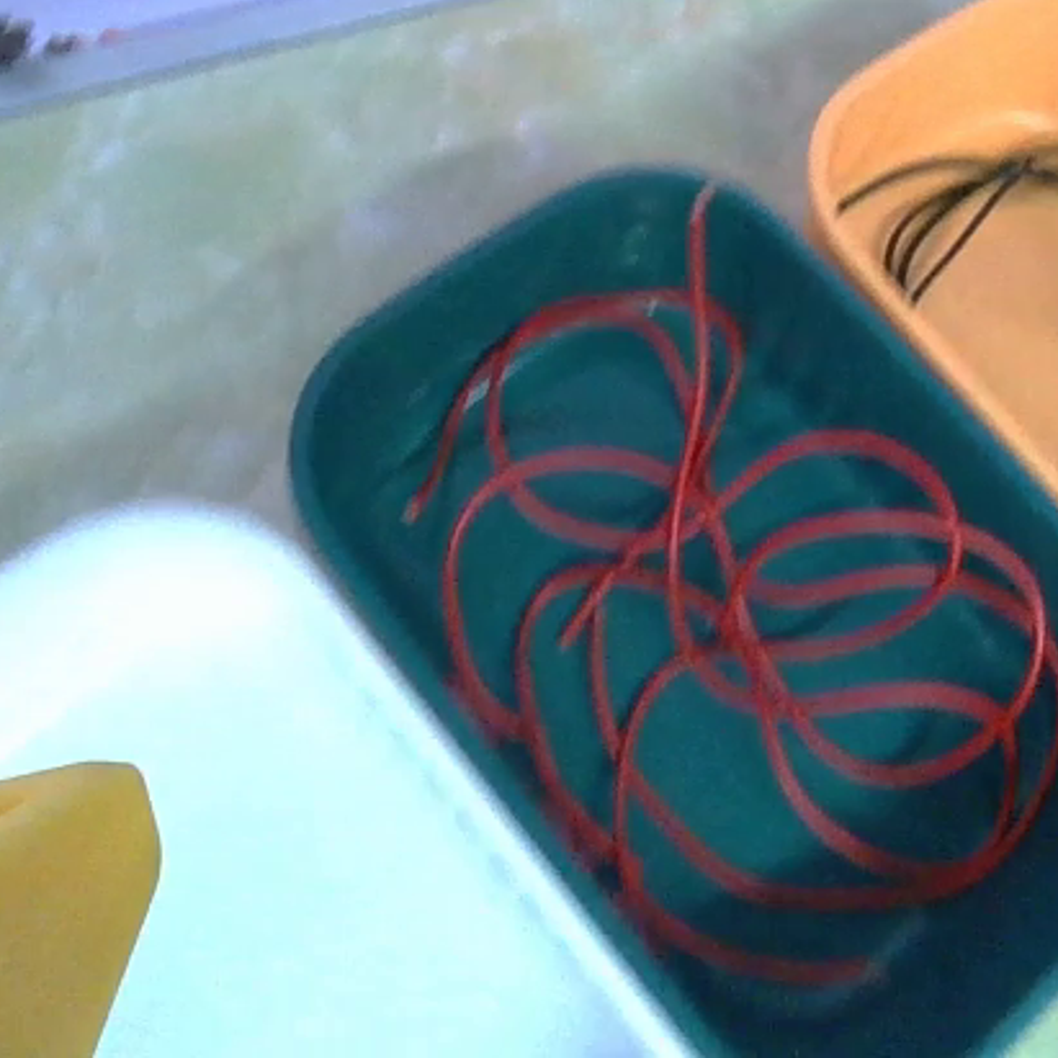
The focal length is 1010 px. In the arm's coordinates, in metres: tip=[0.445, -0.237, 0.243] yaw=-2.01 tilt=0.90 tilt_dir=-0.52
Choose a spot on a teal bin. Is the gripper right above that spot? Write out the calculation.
Teal bin: at (361, 492)
Spot straight below the gripper: (582, 819)
Error right in the image ≈ -0.071 m
Error up in the image ≈ 0.089 m
Image right, in the arm's axes = (cos(yaw), sin(yaw)) = (cos(-2.01), sin(-2.01)) = (-0.425, -0.905)
Image up, in the arm's axes = (-sin(yaw), cos(yaw)) = (0.905, -0.425)
Move = error right × image right + error up × image up = -0.071 × (-0.425, -0.905) + 0.089 × (0.905, -0.425) = (0.111, 0.026) m
New position = tip + move = (0.445, -0.237) + (0.111, 0.026) = (0.556, -0.211) m
Length of the move = √(0.111² + 0.026²) = 0.114 m
Lined up (within 0.02 m)? 0.114 ≥ 0.02, so no
